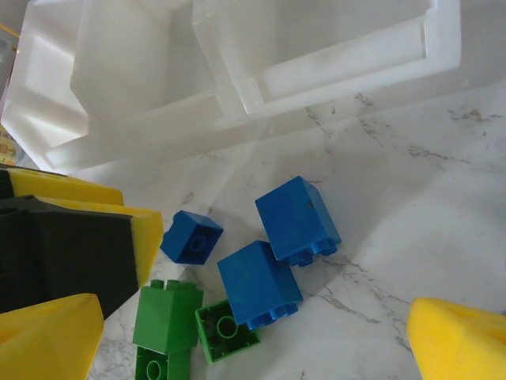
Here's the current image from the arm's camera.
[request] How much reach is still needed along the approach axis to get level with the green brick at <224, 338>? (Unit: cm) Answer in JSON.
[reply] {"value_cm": 6.3}
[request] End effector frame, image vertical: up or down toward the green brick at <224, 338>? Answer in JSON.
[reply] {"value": "down"}
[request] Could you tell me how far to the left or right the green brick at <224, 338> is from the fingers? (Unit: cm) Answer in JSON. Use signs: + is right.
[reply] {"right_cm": -1.9}
